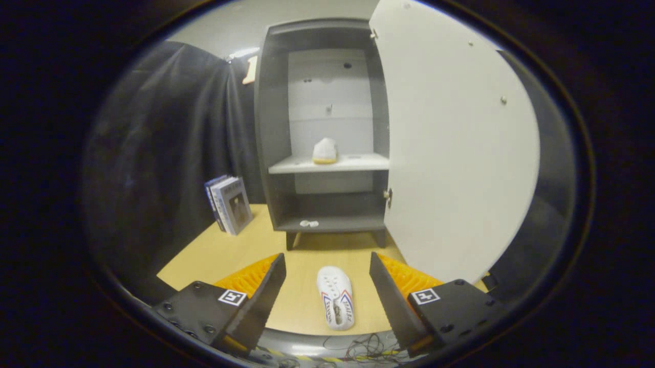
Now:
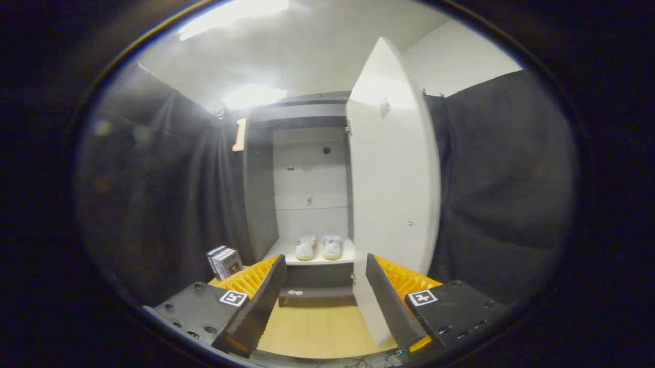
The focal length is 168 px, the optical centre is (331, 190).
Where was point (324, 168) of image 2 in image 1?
[345, 80]
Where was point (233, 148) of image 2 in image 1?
[243, 81]
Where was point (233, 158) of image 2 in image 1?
[243, 90]
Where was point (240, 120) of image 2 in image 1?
[251, 59]
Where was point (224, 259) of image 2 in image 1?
[225, 187]
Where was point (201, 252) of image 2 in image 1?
[203, 190]
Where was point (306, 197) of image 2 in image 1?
[325, 106]
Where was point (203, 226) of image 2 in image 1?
[206, 161]
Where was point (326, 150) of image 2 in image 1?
[347, 65]
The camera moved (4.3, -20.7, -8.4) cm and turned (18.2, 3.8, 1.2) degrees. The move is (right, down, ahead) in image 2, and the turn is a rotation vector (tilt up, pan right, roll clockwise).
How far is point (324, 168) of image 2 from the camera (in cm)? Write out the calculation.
Same point in image 1: (345, 80)
Lens distortion: too large to triangulate
Estimated depth ≈ 77.1 cm
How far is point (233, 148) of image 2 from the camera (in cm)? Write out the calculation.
Same point in image 1: (243, 81)
Lens distortion: too large to triangulate
Estimated depth ≈ 104.8 cm
